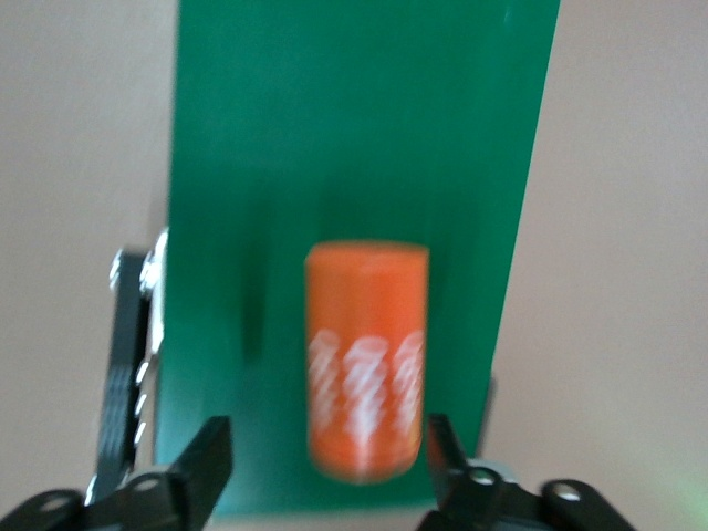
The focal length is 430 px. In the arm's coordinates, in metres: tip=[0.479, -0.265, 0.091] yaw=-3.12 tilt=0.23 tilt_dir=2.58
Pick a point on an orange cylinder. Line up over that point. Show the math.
Orange cylinder: at (366, 371)
Where the gripper would land: (330, 432)
Error right in the picture ≈ 0.012 m
Error up in the picture ≈ 0.031 m
Picture right, in the arm's axes = (cos(yaw), sin(yaw)) = (cos(-3.12), sin(-3.12)) = (-1.000, -0.022)
Picture up, in the arm's axes = (-sin(yaw), cos(yaw)) = (0.022, -1.000)
Move = error right × picture right + error up × picture up = 0.012 × (-1.000, -0.022) + 0.031 × (0.022, -1.000) = (-0.011, -0.031) m
Goal = tip + move = (0.479, -0.265) + (-0.011, -0.031) = (0.468, -0.296) m
Distance to move = √((-0.011)² + (-0.031)²) = 0.033 m
Lined up already (within 0.02 m)? 0.033 ≥ 0.02, so no
